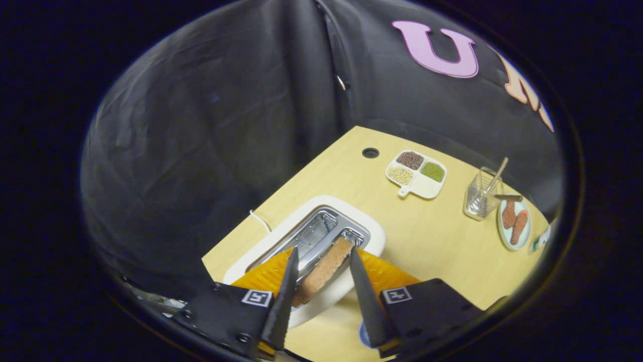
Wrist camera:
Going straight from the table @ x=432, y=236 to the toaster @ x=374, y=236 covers 236 mm.
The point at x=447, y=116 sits 446 mm from the camera.
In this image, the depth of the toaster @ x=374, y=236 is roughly 163 mm.
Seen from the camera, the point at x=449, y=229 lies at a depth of 293 mm.
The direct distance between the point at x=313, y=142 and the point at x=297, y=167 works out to 155 mm.
